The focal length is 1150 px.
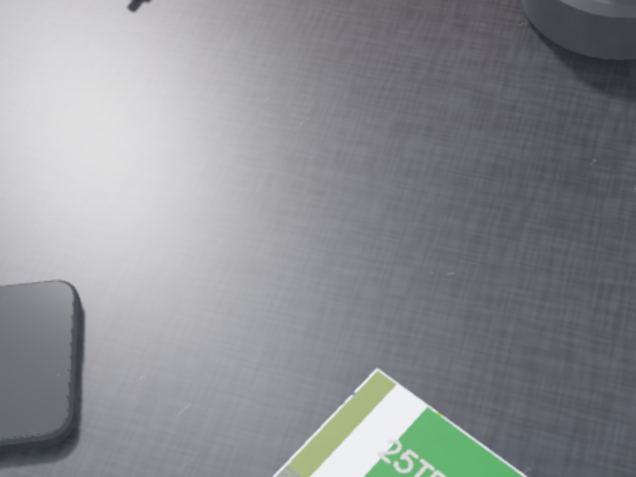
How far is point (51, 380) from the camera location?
0.46 metres

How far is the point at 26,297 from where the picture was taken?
19.06 inches

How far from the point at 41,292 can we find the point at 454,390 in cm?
17.5

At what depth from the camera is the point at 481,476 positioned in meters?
0.35

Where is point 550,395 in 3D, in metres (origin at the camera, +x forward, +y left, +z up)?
(0.450, -0.091, -0.062)

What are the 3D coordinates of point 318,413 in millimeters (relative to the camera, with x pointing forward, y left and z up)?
(452, 0, -68)

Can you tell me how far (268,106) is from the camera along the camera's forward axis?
0.55 metres

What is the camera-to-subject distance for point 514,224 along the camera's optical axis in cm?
50.0

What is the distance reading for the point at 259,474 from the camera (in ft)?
1.44

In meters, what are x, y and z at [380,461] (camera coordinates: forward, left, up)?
(0.358, -0.019, -0.069)

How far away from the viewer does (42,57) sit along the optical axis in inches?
22.83

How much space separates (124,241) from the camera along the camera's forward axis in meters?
0.51

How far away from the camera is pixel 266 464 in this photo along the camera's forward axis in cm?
44.1
